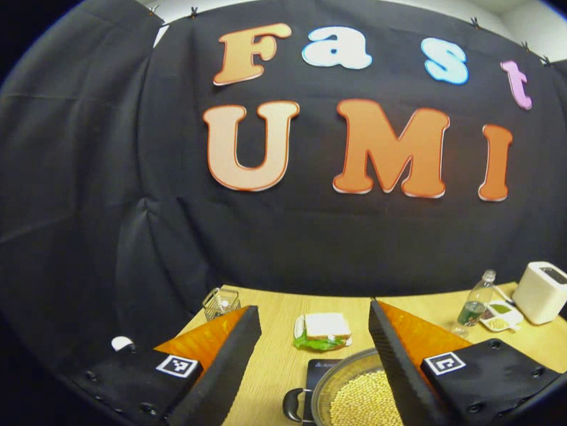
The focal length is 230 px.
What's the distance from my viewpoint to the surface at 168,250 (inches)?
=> Somewhere near 30.8 in.
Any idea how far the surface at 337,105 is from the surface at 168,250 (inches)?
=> Just about 31.5 in.
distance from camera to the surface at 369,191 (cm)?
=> Maybe 61.0 cm.
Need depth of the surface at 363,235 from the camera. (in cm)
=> I'd say 65.3 cm.
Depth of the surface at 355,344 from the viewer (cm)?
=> I'd estimate 47.1 cm.
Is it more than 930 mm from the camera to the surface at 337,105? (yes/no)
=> No.
